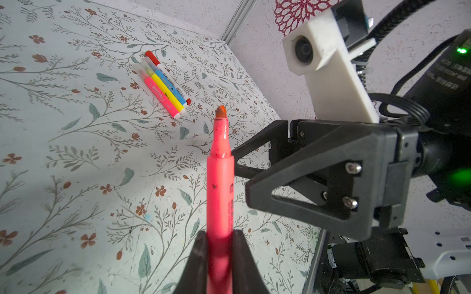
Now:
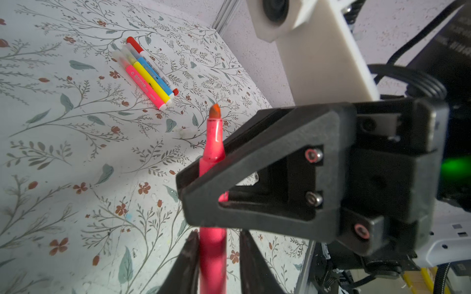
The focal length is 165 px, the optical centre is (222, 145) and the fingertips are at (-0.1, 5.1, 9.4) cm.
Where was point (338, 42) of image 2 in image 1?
[347, 81]
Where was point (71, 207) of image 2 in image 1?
[99, 206]
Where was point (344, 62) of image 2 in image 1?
[352, 93]
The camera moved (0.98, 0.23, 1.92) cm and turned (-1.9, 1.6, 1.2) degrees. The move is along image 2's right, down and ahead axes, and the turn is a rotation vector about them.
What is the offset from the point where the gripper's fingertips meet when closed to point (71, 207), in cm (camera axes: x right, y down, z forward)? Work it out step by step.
In image 1: (99, 206)
Lens distortion: small
Without the rotation = (99, 206) rotated by (1.9, -1.6, -1.2) degrees = (94, 204)
Disparity in x = 94 - 71 = 23 px
Pixels from centre = 94 - 222 = -128 px
Depth = (focal length · move right - pixels from centre · move ahead) / disparity = (165 · 0.98 - (-128) · 1.92) / 23 = (161.7 - (-245.76)) / 23 = 407.46 / 23 = 17.7 cm
Right of the camera ≈ -16.0 cm
Down from the camera ≈ 6.3 cm
From the fingertips = (right, down, depth) - fingertips = (-16.0, 6.3, 17.7) - (-0.1, 5.1, 9.4) = (-15.9, 1.2, 8.3) cm
Would closing now pinch that exact spot? no
